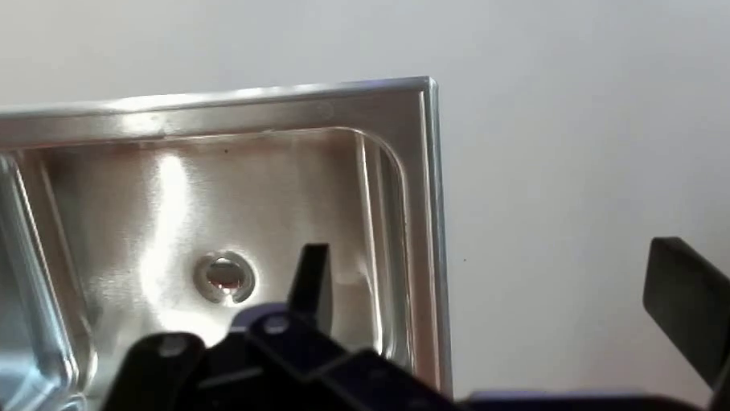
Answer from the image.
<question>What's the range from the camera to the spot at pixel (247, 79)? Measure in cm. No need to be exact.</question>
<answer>The depth is 46 centimeters.</answer>
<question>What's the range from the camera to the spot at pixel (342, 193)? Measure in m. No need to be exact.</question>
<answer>Roughly 0.57 meters from the viewpoint.</answer>
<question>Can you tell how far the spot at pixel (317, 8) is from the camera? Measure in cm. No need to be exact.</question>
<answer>I'd say 44 centimeters.</answer>
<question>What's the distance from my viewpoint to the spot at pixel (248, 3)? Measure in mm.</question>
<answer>Looks like 440 millimeters.</answer>
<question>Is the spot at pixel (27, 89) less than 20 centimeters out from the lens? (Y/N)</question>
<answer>N</answer>
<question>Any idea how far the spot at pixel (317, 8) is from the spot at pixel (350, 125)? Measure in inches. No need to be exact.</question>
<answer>My estimate is 3 inches.</answer>
